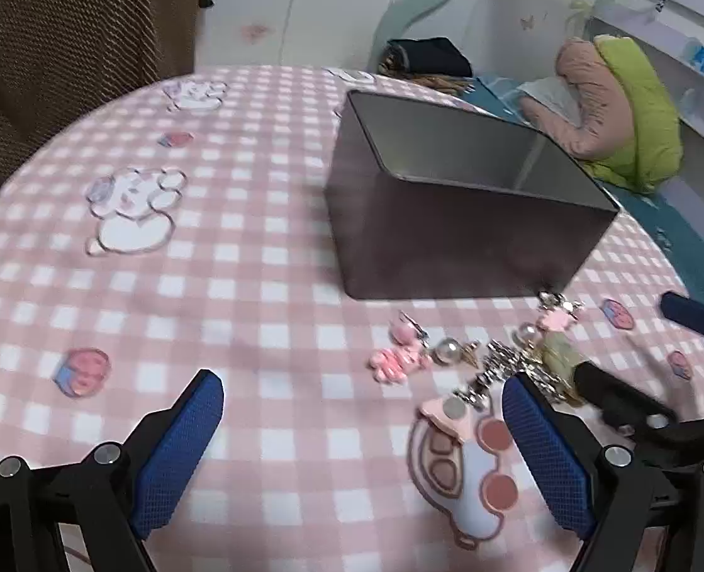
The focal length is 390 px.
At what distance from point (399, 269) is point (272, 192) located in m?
0.10

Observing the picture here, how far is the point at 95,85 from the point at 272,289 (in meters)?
0.69

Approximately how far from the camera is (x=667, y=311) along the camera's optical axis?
0.573 ft

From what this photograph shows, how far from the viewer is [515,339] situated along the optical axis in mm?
185

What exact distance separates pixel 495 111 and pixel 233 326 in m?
1.51

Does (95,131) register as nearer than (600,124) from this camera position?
Yes

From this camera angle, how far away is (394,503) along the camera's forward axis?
120 mm

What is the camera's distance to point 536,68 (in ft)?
5.20

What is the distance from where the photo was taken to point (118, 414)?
118mm

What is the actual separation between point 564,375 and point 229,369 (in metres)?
0.15

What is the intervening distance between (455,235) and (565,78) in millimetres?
1583

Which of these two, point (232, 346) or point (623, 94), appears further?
point (623, 94)

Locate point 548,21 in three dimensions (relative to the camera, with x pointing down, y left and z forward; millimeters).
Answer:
(-1285, -956, 1380)

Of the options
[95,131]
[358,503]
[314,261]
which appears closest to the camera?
[358,503]

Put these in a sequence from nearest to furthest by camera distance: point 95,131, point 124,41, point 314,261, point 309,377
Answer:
point 309,377 → point 314,261 → point 95,131 → point 124,41

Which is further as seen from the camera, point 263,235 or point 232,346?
point 263,235

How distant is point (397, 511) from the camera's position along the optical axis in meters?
0.12

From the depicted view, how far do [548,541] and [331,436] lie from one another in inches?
3.88

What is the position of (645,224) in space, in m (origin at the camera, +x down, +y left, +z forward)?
(-0.202, -1.012, 1.042)

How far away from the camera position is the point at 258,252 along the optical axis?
7.45 inches

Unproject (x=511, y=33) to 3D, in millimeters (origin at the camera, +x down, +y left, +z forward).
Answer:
(-1179, -742, 1413)

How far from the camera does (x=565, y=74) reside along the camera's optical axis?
48.35 inches

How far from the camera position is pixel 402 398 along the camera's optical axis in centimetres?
15.1
